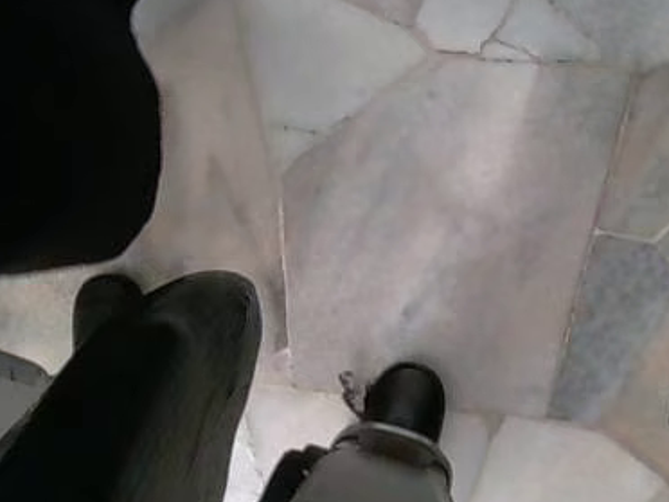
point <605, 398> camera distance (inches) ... 24.3
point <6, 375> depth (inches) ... 16.5
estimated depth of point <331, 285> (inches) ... 25.6
